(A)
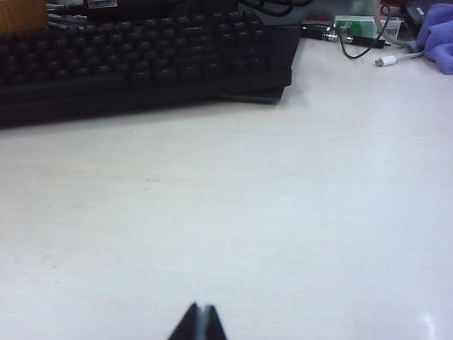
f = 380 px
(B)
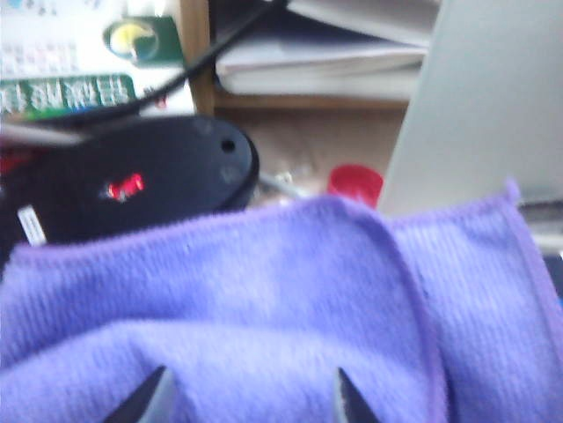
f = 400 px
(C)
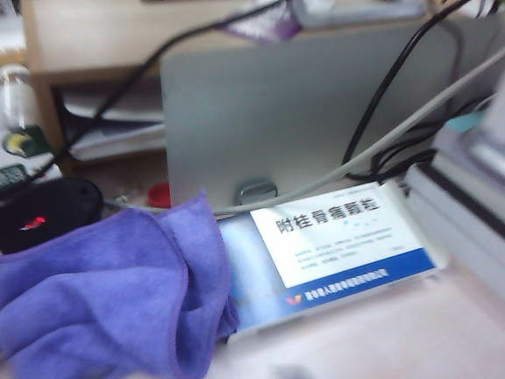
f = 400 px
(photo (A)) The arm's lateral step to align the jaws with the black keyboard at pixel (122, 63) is 11.2cm left.
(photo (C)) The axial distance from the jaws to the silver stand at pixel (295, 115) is 29.1cm.
